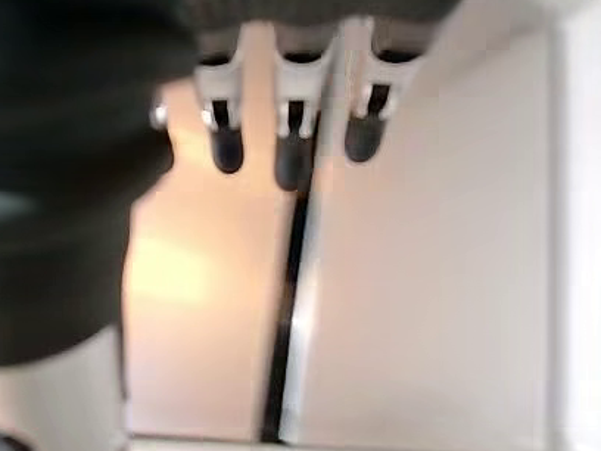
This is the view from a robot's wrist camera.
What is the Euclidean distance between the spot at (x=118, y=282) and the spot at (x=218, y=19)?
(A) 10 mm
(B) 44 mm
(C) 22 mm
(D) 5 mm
(B) 44 mm

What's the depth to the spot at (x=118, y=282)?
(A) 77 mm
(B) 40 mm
(A) 77 mm

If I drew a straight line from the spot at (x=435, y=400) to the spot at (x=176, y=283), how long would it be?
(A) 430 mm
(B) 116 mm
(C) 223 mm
(A) 430 mm

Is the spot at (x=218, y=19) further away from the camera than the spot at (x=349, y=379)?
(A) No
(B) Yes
(A) No

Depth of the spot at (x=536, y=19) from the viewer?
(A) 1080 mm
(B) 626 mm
(A) 1080 mm

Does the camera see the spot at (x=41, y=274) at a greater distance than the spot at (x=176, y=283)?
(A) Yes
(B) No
(B) No

